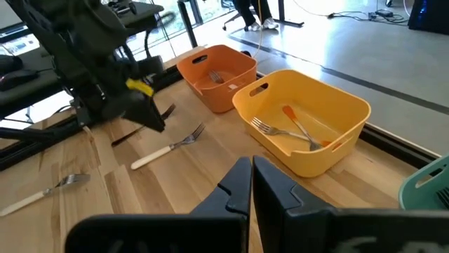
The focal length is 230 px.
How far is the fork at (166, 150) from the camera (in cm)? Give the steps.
True size ≈ 16.5 cm
Edges: (133, 170), (203, 129)
Apparent size = √((203 - 133)² + (170 - 129)²) = 81 px
Distance = focal length × true size / apparent size = 230 × 16.5 / 81 = 46.9 cm
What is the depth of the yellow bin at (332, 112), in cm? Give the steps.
True size ≈ 20.3 cm
Edges: (262, 78), (348, 153)
Apparent size = √((348 - 262)² + (153 - 78)²) = 114 px
Distance = focal length × true size / apparent size = 230 × 20.3 / 114 = 41.0 cm
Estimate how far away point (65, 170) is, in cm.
49.9
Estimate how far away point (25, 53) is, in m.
1.04
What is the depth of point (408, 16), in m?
2.43
